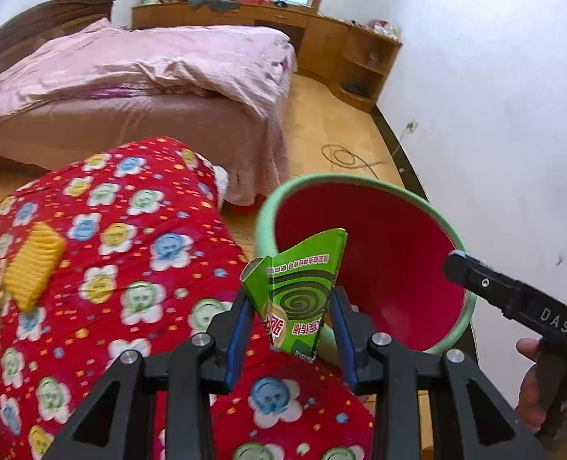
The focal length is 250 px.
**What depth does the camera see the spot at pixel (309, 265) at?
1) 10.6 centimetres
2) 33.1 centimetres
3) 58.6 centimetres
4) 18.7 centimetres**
1)

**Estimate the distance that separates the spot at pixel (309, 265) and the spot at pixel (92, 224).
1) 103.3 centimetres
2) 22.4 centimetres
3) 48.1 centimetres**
2)

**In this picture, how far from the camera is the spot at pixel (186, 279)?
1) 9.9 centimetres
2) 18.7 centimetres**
2)

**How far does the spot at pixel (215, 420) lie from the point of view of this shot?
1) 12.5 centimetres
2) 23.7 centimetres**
1)

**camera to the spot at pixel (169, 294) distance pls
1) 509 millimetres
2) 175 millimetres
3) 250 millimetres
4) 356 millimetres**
2)

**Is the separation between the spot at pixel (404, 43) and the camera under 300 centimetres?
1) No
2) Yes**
2)

